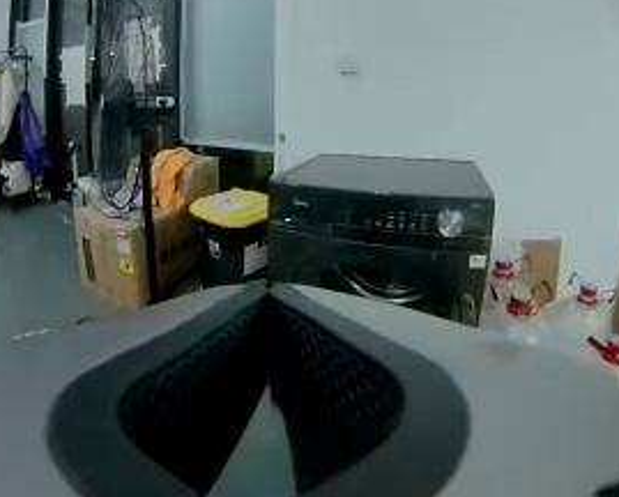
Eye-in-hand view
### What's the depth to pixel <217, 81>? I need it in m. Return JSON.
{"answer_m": 2.06}

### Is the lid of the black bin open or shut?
The bin's lid is shut.

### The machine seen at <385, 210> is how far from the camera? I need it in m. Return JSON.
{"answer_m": 0.87}

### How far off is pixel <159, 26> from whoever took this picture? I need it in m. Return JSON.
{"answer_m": 2.01}

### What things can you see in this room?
There is a black washing machine, a bin with a yellow lid, a standing fan, cardboard boxes, an orange cloth and some clear plastic bottles with red caps.

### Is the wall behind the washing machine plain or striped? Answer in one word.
Plain

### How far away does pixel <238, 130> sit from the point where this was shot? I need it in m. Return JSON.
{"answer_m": 2.16}

